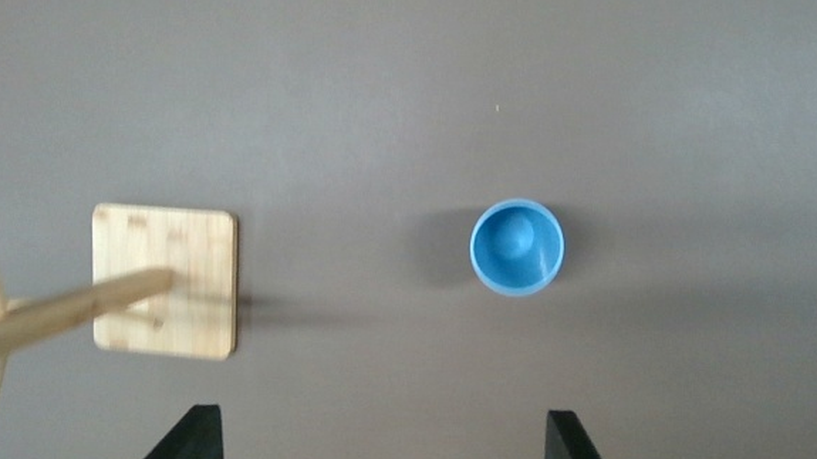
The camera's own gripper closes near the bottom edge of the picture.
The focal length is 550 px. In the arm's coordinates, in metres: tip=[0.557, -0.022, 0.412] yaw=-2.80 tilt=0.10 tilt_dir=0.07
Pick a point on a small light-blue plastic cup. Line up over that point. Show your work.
Small light-blue plastic cup: pixel (517, 247)
Where the gripper would land: (446, 266)
Offset right in the image ≈ 0.073 m
Offset up in the image ≈ 0.018 m
Image right, in the arm's axes = (cos(yaw), sin(yaw)) = (cos(-2.80), sin(-2.80)) = (-0.942, -0.335)
Image up, in the arm's axes = (-sin(yaw), cos(yaw)) = (0.335, -0.942)
Move = offset right · image right + offset up · image up = 0.073 · (-0.942, -0.335) + 0.018 · (0.335, -0.942) = (-0.063, -0.041) m
Target = tip + move = (0.557, -0.022) + (-0.063, -0.041) = (0.494, -0.063) m
Distance to move = √((-0.063)² + (-0.041)²) = 0.075 m
Lined up to begin with (within 0.02 m)? 0.075 ≥ 0.02, so no
